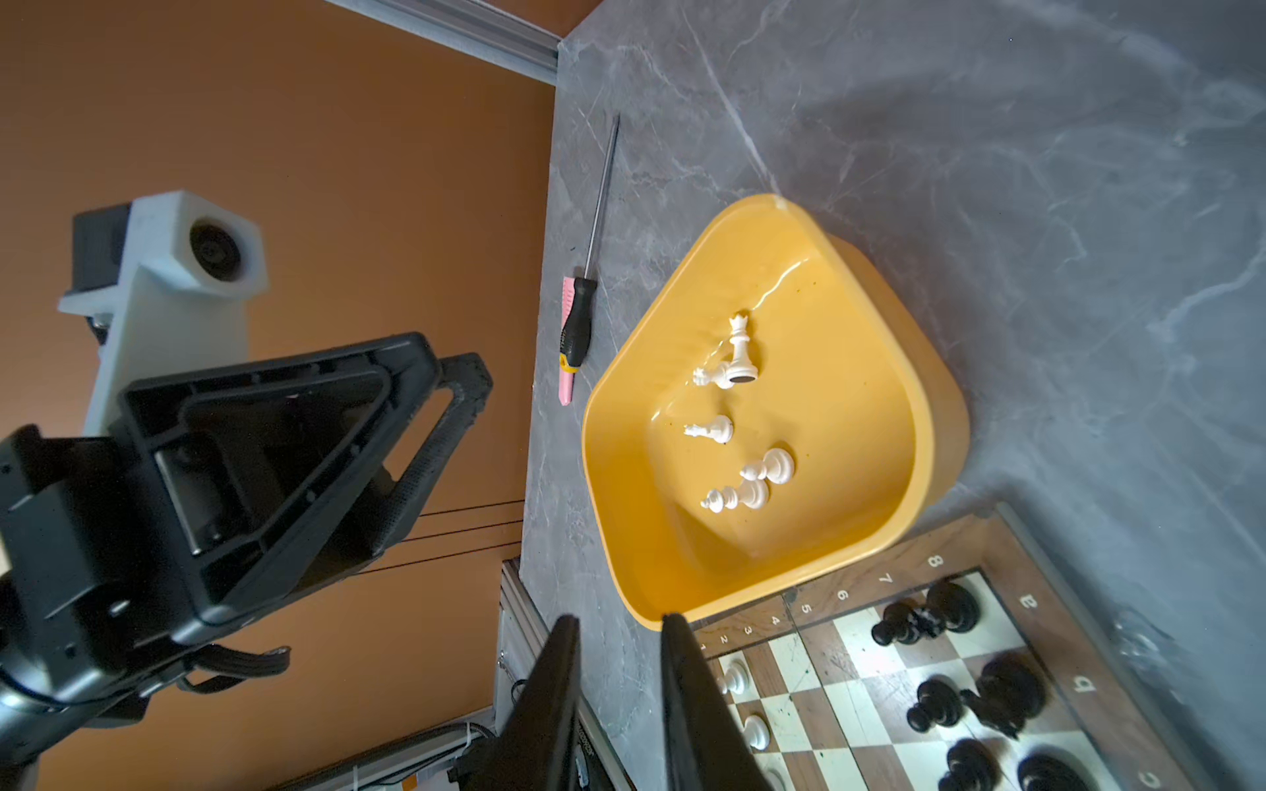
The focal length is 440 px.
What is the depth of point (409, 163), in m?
0.557
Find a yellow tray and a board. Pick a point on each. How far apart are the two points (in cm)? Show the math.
Yellow tray: pixel (854, 399), depth ≈ 23.2 cm
Board: pixel (833, 685), depth ≈ 23.1 cm
Difference in the image plane ≈ 14.0 cm
Depth difference = 23.2 - 23.1 = 0.1 cm
Straight-line distance = √(difference in the image plane² + depth difference²) = √(14.0² + 0.1²) = 14.0 cm
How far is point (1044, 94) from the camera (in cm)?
17.3
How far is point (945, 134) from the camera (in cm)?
20.1
